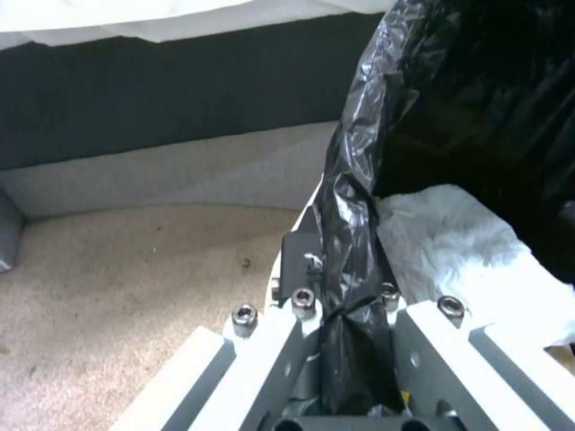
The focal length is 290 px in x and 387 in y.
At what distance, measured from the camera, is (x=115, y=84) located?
1.226ft

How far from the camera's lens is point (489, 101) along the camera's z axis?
17.5cm

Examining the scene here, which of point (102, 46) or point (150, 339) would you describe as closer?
point (102, 46)

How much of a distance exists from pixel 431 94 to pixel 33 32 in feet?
1.157

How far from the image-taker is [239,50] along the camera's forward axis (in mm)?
376

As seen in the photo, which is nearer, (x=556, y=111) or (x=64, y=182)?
(x=556, y=111)

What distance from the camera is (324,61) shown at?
40.7 centimetres

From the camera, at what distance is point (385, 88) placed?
0.118m

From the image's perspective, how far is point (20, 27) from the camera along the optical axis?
0.875ft

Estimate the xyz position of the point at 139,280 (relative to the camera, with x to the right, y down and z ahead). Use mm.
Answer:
(-275, 88, 549)

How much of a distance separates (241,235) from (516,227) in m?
0.476

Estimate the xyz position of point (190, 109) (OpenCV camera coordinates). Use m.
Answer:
(-0.135, -0.117, 0.416)

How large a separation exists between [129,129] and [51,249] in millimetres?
330

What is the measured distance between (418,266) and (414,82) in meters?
0.090

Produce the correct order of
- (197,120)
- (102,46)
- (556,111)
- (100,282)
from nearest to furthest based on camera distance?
1. (556,111)
2. (102,46)
3. (197,120)
4. (100,282)

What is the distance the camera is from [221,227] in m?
0.619

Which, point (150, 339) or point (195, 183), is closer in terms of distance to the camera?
point (150, 339)

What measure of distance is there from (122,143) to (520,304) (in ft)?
1.576

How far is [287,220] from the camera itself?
0.629m

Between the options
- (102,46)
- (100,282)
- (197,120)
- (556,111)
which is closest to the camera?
(556,111)

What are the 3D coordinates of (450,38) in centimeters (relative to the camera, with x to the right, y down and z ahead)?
(8.5, -6.9, 14.7)

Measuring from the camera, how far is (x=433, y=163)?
0.210 m

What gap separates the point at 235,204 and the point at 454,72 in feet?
1.738
